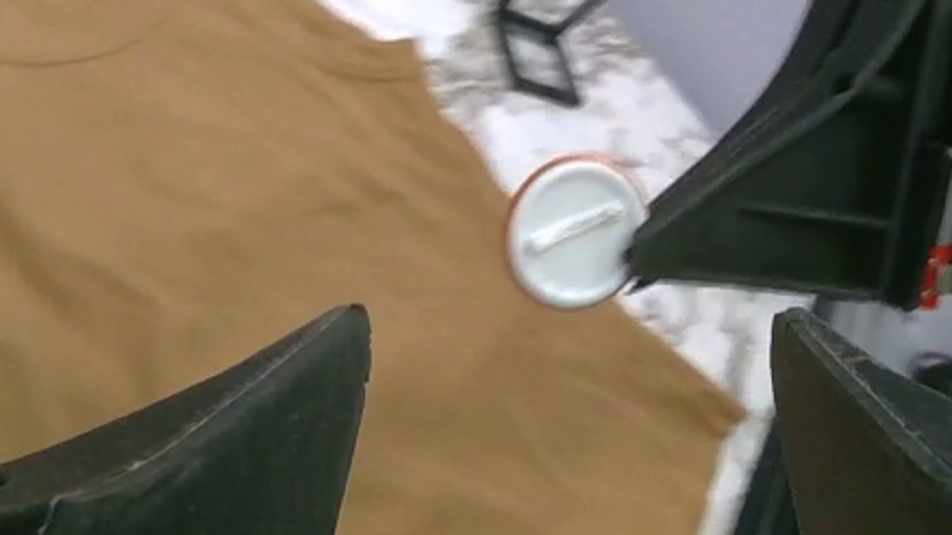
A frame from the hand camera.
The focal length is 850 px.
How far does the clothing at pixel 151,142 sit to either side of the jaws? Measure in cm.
left by 20.3 cm

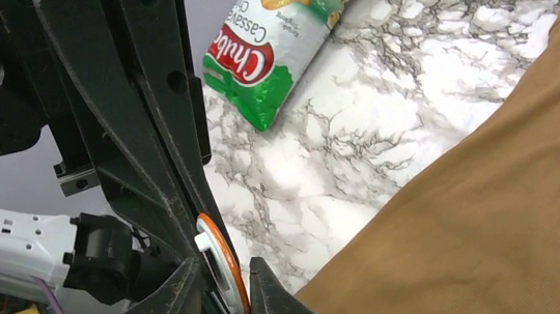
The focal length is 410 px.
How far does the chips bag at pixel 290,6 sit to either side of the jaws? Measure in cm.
right by 6.6 cm

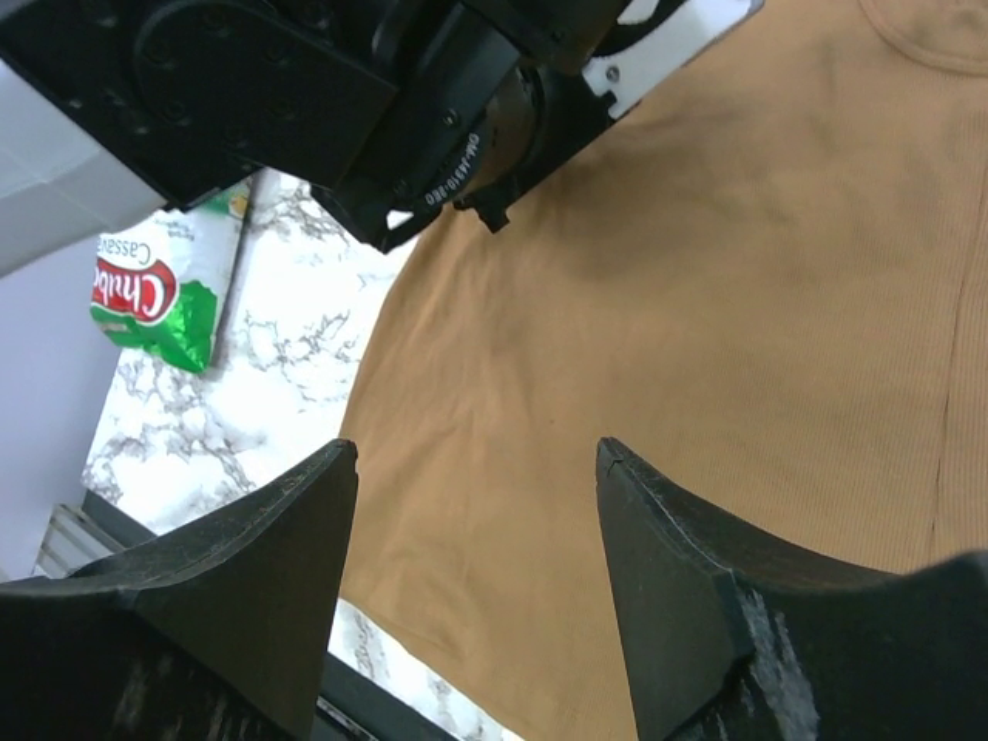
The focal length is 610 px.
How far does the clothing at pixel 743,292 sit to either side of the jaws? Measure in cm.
right by 12.2 cm

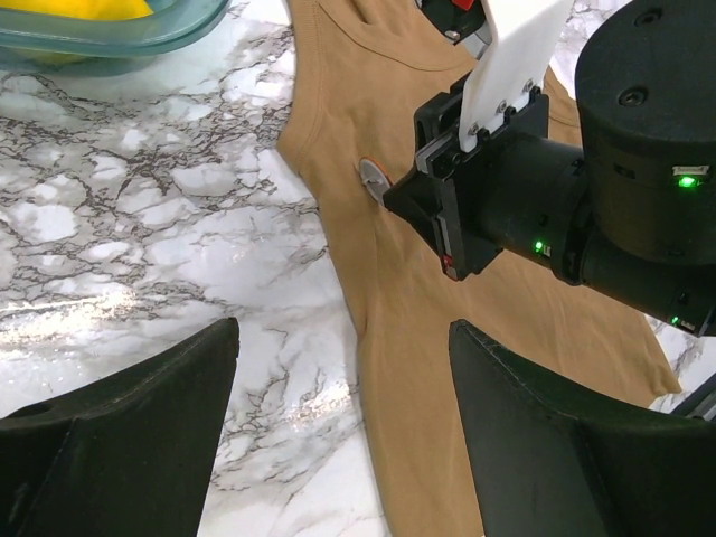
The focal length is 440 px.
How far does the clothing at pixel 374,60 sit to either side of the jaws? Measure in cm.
right by 1.7 cm

